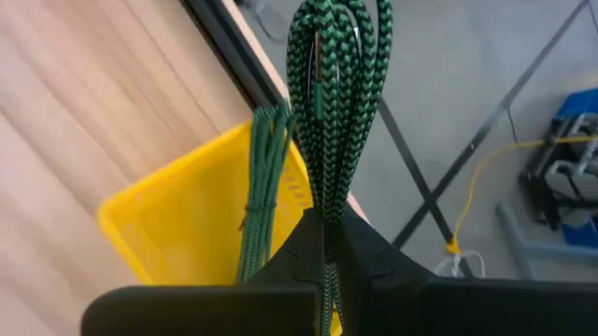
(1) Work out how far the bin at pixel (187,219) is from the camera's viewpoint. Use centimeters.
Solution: 21.0 cm.
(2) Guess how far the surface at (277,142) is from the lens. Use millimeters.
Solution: 181 mm.
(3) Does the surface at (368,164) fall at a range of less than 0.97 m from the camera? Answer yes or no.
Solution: No.
